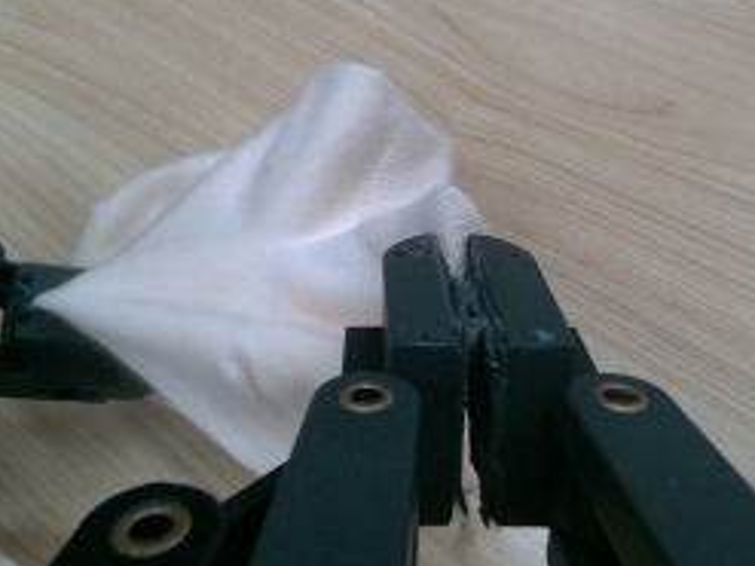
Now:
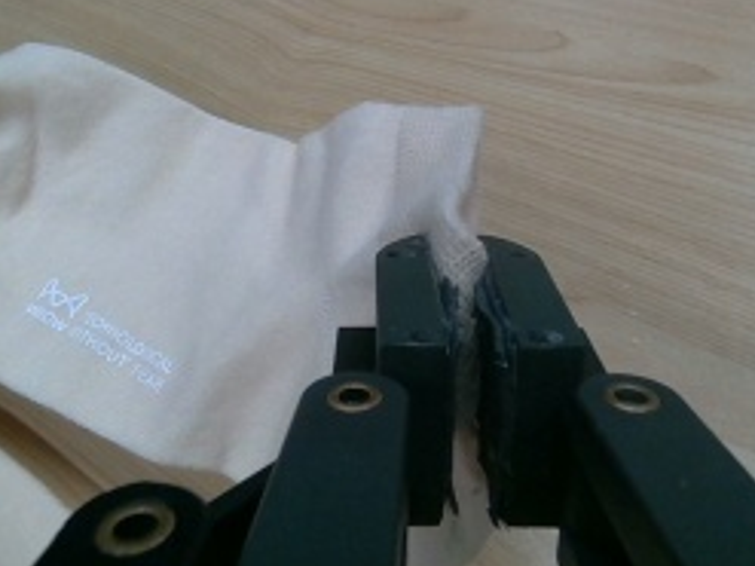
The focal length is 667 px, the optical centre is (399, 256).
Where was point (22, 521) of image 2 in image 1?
out of view
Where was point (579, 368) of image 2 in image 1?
on the gripper
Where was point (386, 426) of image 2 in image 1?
on the gripper
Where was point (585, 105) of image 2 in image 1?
out of view
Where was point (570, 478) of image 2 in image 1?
on the gripper
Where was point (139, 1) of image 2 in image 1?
[265, 26]
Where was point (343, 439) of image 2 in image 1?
on the gripper
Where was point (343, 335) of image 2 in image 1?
on the gripper
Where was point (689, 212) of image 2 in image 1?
out of view
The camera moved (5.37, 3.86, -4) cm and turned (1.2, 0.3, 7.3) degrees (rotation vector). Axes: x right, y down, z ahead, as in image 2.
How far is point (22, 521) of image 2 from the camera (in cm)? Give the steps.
Match in image 1: out of view, so can't triangulate
Depth by eye ≈ 15.7 cm
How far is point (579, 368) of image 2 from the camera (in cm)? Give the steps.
Match in image 1: it moves with the camera, so can't triangulate
Depth by eye ≈ 7.5 cm
